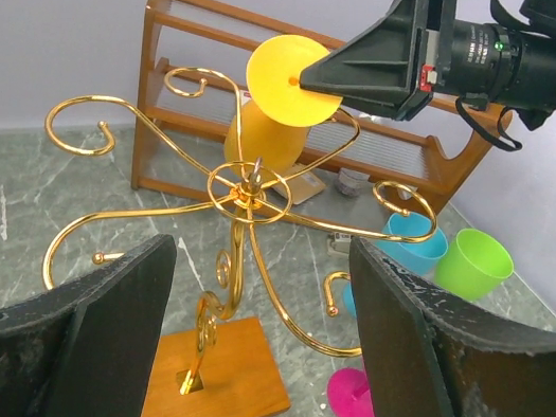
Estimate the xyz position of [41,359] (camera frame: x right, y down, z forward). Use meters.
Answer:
(-0.039, 0.025, 0.068)

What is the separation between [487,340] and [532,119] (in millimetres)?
343

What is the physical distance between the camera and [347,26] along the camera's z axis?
0.856 m

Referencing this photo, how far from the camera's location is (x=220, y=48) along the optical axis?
712 mm

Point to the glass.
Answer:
(289, 80)

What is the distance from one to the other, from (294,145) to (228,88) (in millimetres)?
345

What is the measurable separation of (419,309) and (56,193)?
2.127 feet

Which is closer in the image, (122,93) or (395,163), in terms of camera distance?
(395,163)

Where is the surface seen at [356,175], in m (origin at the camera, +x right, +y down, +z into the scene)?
(0.152, -0.065, 0.802)

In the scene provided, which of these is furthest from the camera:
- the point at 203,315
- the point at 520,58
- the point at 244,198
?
the point at 203,315

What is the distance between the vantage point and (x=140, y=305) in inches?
4.45

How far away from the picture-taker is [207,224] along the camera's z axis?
26.14 inches

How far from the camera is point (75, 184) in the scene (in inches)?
25.23

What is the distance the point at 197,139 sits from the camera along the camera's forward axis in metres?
0.801

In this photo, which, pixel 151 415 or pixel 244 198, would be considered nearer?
pixel 244 198

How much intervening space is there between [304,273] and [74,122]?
48.9cm

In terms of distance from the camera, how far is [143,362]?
4.61 inches

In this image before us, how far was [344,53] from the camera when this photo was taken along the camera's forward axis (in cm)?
31.0
